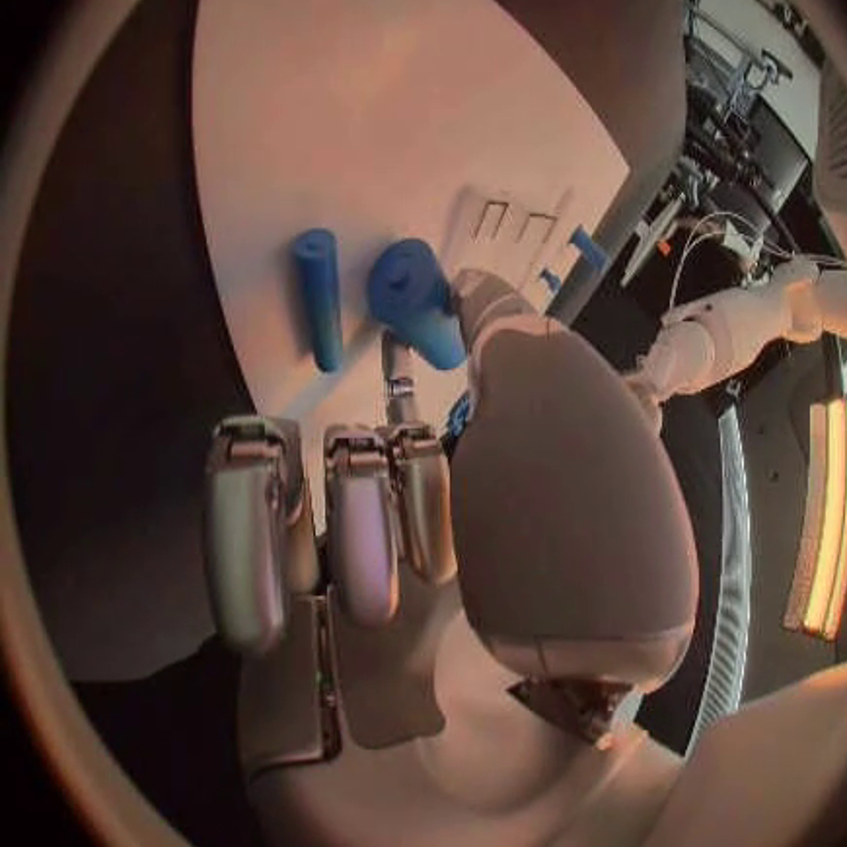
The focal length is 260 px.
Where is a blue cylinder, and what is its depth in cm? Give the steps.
Location: (320, 294)
Edge pixels: (311, 230), (332, 371)
Size in pixels = √((332 - 311)² + (371 - 230)²) = 143 px
True size ≈ 4.8 cm
Depth = focal length · true size / size in pixels = 260 · 4.8 / 143 = 8.7 cm
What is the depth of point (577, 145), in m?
0.142
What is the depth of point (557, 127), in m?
0.120
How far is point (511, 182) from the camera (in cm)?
13.0
